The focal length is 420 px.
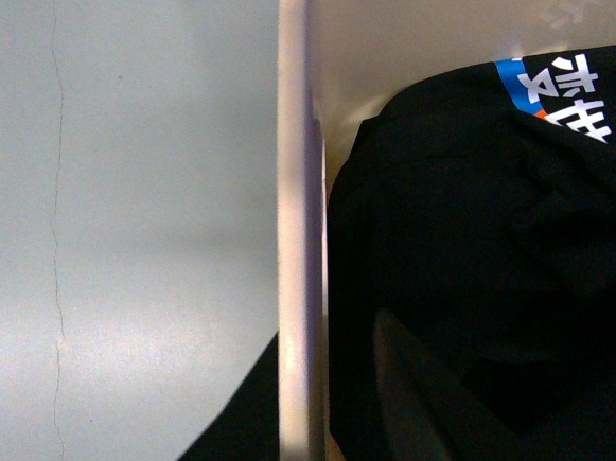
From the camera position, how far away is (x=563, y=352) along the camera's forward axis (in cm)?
19.8

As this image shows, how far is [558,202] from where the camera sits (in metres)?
0.215

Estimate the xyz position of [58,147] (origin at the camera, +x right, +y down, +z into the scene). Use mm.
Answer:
(-170, -57, 284)

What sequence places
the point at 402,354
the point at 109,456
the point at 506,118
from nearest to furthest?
the point at 402,354, the point at 506,118, the point at 109,456

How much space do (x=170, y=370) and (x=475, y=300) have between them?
0.638 ft

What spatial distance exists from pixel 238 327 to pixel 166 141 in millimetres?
134

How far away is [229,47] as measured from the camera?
0.287 meters

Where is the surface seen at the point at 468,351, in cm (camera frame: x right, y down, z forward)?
(7.7, 5.8, 20.3)

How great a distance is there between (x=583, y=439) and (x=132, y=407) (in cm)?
25.2

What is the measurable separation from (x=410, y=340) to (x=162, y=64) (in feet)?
0.885

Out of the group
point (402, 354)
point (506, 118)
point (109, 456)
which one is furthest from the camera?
point (109, 456)

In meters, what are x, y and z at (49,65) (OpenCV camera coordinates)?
(-0.178, -0.114, 0.287)

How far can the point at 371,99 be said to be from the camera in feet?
0.786

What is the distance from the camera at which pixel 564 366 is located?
19.4 centimetres

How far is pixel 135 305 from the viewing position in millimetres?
277

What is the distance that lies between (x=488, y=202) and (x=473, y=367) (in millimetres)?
81

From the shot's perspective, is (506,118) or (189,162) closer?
(506,118)

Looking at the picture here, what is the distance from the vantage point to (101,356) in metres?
0.275

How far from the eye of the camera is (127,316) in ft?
0.909

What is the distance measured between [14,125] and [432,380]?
32.2cm

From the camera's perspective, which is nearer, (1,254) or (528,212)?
(528,212)

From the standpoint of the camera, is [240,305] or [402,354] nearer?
[402,354]

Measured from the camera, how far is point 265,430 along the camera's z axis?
64 mm
